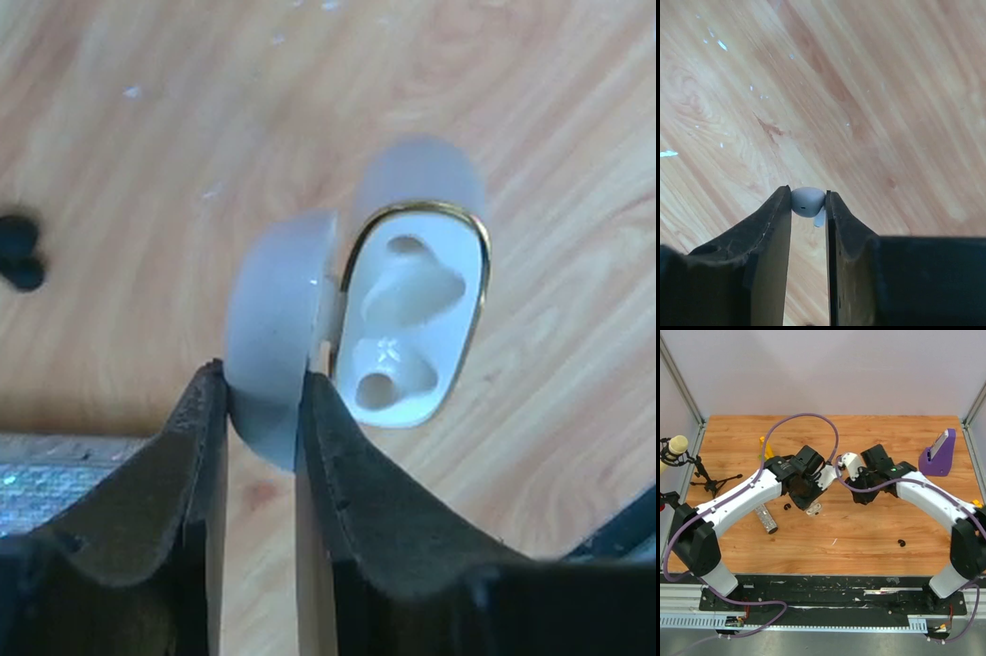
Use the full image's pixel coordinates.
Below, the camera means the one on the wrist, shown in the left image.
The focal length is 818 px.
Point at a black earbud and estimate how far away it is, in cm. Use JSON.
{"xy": [14, 251], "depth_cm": 27.0}
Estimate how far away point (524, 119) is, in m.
0.247
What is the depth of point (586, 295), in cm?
27.2
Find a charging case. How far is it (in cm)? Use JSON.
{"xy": [414, 313], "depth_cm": 13.6}
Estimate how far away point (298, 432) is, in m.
0.128
